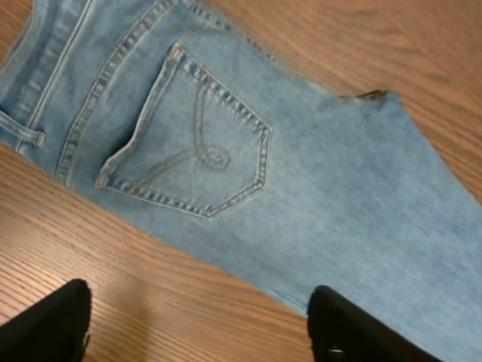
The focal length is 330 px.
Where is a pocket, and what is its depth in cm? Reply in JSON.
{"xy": [192, 141], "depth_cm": 32.3}
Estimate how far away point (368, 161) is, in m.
0.356
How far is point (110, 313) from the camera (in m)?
0.348
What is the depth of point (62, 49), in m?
0.288
